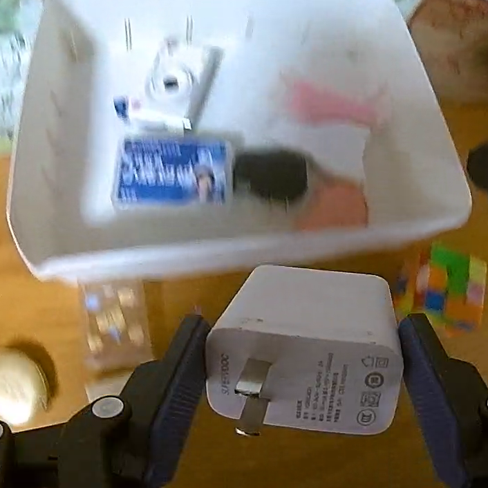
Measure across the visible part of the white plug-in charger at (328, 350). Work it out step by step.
Actual span ~ 4.7 cm
Edges: (204, 349), (401, 351)
Apparent span = sqrt((401 - 204)**2 + (351 - 349)**2) = 197 px
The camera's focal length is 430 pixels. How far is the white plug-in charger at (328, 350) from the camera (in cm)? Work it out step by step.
Distance = focal length * actual span / apparent span = 430 * 4.7 / 197 = 10.3 cm
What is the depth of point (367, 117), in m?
0.38
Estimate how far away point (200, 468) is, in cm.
26.1
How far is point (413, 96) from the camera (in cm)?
34.5
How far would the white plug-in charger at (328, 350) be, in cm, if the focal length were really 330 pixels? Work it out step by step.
Distance = focal length * actual span / apparent span = 330 * 4.7 / 197 = 7.9 cm
